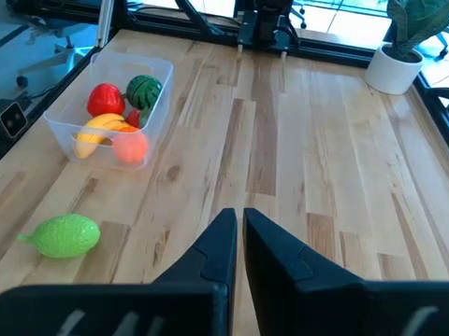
How far is the green bumpy toy fruit at pixel (65, 237) from where the picture was taken (centimeters)? Format: JSON -> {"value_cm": 32.4}
Determine the left-right offset of the green bumpy toy fruit at pixel (65, 237) from the fingertips. In centimeters, please. Format: JSON Count right as positive. -> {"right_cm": -16.7}
How much up-down offset separates the green bumpy toy fruit at pixel (65, 237) from the TCP's approach line in the tool frame (centimeters)? Format: JSON Count up as positive. -> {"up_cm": -12.7}
